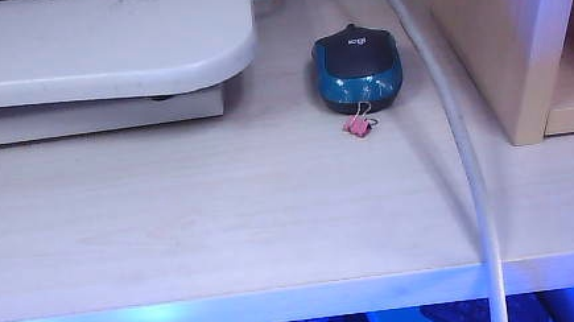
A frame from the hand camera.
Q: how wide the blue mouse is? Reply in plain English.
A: Something like 5.8 centimeters.
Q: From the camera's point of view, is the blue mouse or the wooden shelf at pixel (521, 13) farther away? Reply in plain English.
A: The blue mouse, it's more distant.
